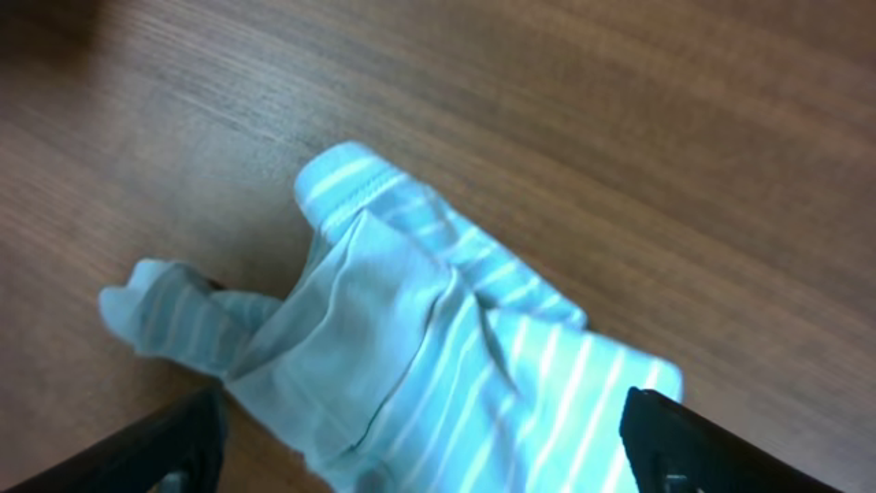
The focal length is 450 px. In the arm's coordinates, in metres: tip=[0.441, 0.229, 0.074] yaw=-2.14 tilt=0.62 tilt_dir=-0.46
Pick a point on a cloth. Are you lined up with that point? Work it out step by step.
Cloth: at (424, 370)
Spot straight below the gripper: (444, 385)
Offset right in the picture ≈ -0.006 m
Offset up in the picture ≈ 0.004 m
Picture right, in the arm's axes = (cos(yaw), sin(yaw)) = (cos(-2.14), sin(-2.14)) = (-0.539, -0.842)
Picture up, in the arm's axes = (-sin(yaw), cos(yaw)) = (0.842, -0.539)
Move = offset right * picture right + offset up * picture up = -0.006 * (-0.539, -0.842) + 0.004 * (0.842, -0.539) = (0.007, 0.003) m
Goal = tip + move = (0.441, 0.229) + (0.007, 0.003) = (0.448, 0.232) m
Distance to move = sqrt(0.007^2 + 0.003^2) = 0.008 m
Lined up (within 0.02 m)? 0.008 < 0.02, so yes
